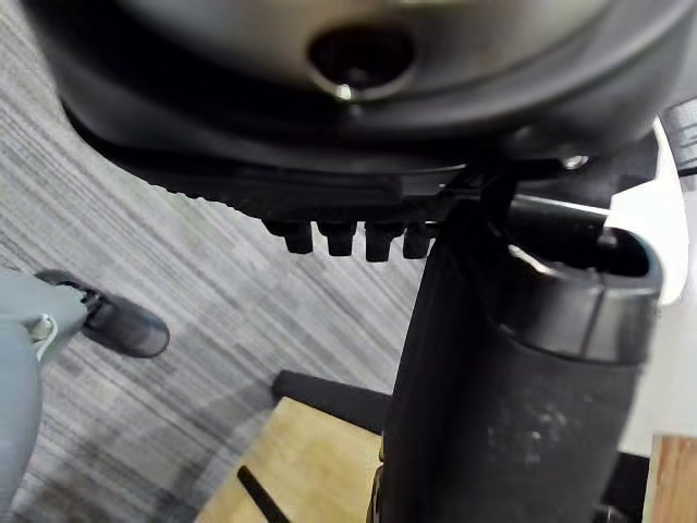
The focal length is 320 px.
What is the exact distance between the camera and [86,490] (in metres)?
0.470

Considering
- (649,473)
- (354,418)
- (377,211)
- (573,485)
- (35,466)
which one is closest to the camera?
(573,485)

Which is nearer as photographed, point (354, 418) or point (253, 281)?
point (354, 418)

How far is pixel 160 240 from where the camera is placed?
0.557 metres

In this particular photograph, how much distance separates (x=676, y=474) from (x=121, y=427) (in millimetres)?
644

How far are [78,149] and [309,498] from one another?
612 mm

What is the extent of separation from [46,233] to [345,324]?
1.741 feet

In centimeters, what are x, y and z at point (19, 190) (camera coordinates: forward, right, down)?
(46.6, -50.4, -13.5)

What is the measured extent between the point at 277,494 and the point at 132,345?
319 mm

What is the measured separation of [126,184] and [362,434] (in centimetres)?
54.7

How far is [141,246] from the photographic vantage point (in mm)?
541

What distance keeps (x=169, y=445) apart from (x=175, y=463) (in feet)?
0.107

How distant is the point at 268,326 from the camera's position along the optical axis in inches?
25.11

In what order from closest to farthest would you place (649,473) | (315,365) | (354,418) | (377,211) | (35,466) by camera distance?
(377,211) < (649,473) < (354,418) < (35,466) < (315,365)

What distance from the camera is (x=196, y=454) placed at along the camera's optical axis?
0.547 metres

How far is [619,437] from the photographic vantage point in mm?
44

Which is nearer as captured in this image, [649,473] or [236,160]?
[236,160]

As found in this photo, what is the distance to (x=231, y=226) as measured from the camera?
2.047ft

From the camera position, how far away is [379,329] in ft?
2.570

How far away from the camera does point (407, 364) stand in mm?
63

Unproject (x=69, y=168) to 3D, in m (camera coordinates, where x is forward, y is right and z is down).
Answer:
(0.501, -0.458, -0.177)

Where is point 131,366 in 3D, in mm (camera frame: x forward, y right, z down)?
(517, -368, 135)

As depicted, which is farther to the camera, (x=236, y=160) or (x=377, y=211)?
(x=377, y=211)
